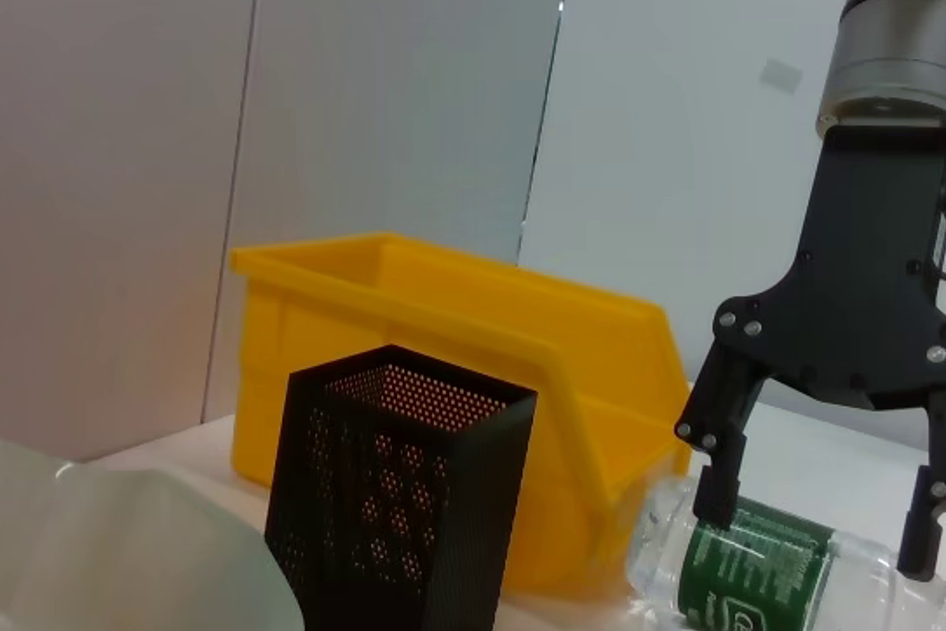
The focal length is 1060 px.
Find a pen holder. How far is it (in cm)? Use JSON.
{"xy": [401, 455], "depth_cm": 36.6}
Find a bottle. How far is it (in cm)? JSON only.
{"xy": [816, 595], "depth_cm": 44.1}
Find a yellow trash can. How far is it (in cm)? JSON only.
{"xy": [594, 351], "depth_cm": 58.5}
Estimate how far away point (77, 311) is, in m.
0.52
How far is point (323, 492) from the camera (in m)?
0.38
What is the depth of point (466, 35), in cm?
79.9
